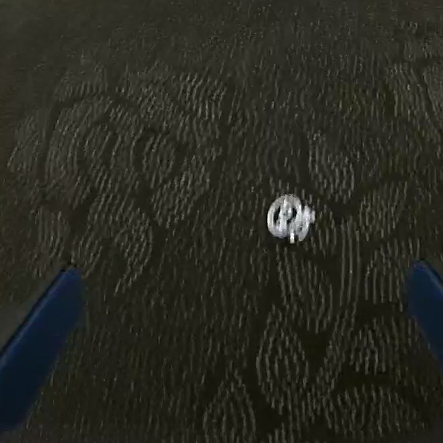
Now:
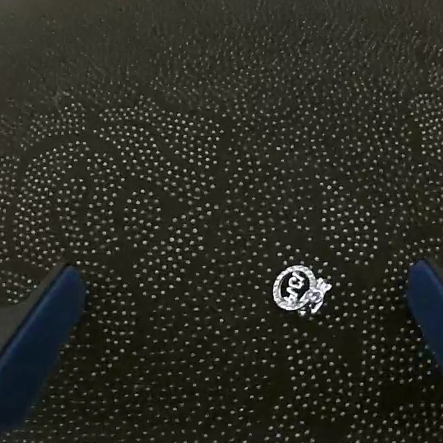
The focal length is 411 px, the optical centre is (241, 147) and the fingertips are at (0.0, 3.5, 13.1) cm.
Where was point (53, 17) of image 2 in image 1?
out of view
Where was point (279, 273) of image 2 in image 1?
[272, 202]
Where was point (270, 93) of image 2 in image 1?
[266, 59]
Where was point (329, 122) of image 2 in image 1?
[316, 84]
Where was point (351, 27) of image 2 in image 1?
[338, 4]
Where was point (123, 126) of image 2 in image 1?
[140, 85]
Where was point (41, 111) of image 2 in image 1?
[66, 73]
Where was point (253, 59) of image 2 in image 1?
[253, 29]
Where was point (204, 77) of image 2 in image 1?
[211, 44]
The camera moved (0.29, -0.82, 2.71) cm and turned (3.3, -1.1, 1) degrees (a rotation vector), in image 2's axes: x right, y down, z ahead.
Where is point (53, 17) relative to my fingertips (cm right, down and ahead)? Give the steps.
Same point in image 1: out of view, so can't triangulate
Depth by eye ≈ 18.6 cm
Right of the camera ≈ -9.6 cm
Down from the camera ≈ -6.7 cm
Offset = (right, down, depth) - fingertips = (-9.6, -6.7, 18.6) - (0.0, 3.5, 13.1) = (-9.6, -10.2, 5.5) cm
Is that point where the fingertips would close? no
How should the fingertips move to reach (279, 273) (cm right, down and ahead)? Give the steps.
Same point in image 1: (272, 202)
Lens distortion: too large to triangulate
Depth by eye ≈ 11.6 cm
Right of the camera = (x - centre x) * depth / focal length = (279 - 241) * 11.6 / 411 = 1.1 cm
Down from the camera = (y - centre y) * depth / focal length = (273 - 147) * 11.6 / 411 = 3.6 cm
Offset = (right, down, depth) - fingertips = (1.1, 3.6, 11.6) - (0.0, 3.5, 13.1) = (1.1, 0.1, -1.5) cm
Is that point where the fingertips would close? yes
